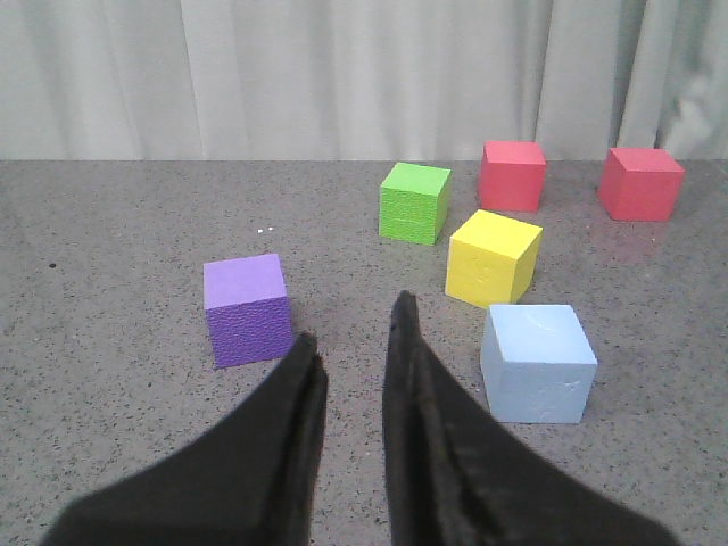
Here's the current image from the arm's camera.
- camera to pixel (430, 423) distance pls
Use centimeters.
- around 8.5 centimeters
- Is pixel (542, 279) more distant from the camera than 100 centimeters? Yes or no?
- no
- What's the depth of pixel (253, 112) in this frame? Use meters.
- around 0.720 meters
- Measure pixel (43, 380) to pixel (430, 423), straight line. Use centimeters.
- around 43.1 centimeters
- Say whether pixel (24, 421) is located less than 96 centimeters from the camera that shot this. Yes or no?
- yes
